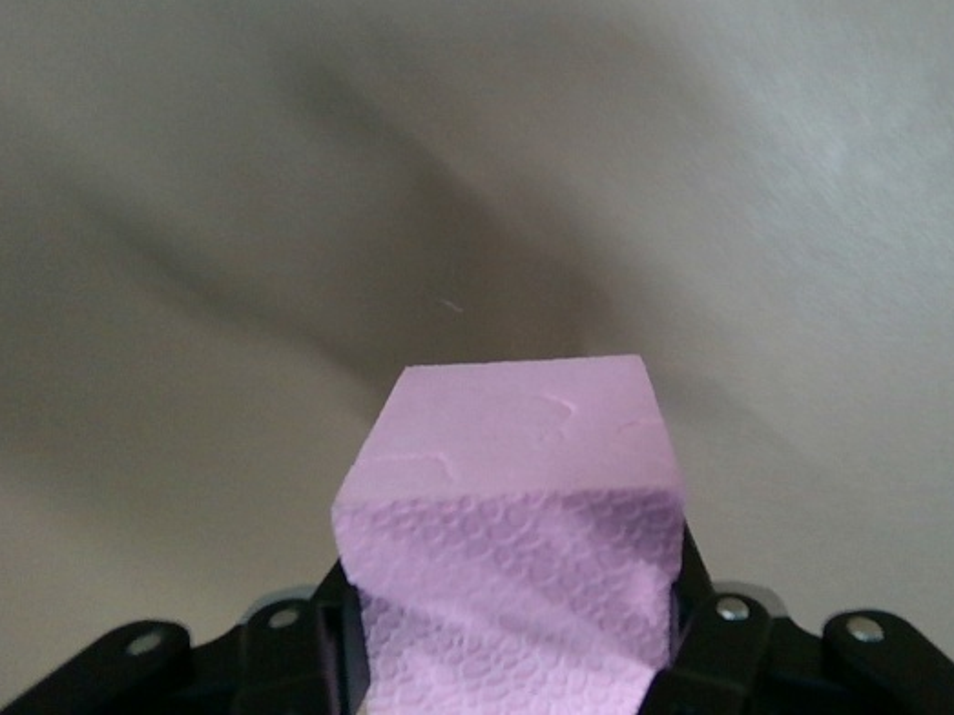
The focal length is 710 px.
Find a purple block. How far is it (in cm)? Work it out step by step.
Location: (509, 500)
Endpoints: (336, 535), (681, 535)
Size in the image = 681 − 336 = 345 px
Actual size ≈ 5.8 cm
Depth = focal length × actual size ÷ size in the image = 710 × 5.8 ÷ 345 = 11.9 cm
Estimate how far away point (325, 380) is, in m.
0.232
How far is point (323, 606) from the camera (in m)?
0.117
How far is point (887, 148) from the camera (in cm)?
19.7
